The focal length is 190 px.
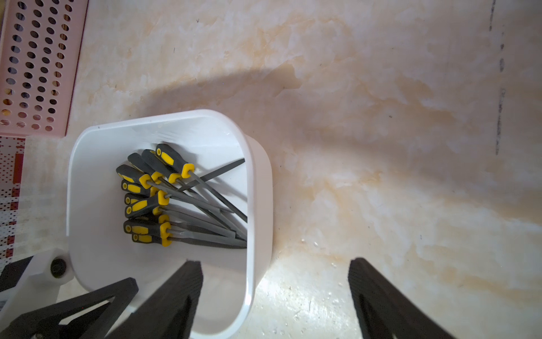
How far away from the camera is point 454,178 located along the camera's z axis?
0.140 m

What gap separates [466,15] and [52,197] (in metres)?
0.637

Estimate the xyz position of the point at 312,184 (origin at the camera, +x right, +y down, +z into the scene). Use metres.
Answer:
(0.037, 0.016, 0.179)

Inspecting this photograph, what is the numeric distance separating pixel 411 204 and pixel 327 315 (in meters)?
0.116

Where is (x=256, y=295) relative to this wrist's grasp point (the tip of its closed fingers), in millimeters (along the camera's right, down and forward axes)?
(-17, 75, 103)

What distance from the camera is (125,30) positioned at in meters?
0.296

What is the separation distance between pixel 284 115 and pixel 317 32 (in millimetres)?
78

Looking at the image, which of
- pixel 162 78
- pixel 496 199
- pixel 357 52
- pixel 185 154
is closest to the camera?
pixel 496 199

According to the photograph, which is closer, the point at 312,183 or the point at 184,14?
the point at 312,183

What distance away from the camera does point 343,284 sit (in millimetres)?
167

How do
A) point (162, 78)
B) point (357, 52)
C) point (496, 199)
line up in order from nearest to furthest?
point (496, 199), point (357, 52), point (162, 78)

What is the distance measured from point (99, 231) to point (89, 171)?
0.216 feet

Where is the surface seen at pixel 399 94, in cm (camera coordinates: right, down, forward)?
(10.4, -5.5, 15.5)

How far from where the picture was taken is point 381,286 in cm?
7.3

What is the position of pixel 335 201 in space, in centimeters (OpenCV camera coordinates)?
(5.7, 2.9, 17.1)

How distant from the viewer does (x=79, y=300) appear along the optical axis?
0.543ft

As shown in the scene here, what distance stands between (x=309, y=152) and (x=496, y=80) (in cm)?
13.9

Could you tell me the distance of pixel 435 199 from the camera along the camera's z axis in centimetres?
14.4

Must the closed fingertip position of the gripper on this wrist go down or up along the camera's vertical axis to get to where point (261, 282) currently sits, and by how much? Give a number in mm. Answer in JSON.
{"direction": "down", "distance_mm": 61}

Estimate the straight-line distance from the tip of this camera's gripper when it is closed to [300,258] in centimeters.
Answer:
9.6

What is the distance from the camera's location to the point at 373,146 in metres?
0.161

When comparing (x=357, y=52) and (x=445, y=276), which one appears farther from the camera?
(x=357, y=52)

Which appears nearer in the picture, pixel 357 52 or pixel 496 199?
pixel 496 199

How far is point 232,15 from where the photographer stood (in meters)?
0.220

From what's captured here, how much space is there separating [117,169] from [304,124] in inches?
9.23

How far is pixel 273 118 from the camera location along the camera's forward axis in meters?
0.196

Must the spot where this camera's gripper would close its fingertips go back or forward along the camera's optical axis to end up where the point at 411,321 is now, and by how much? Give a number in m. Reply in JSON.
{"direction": "back", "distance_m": 0.037}
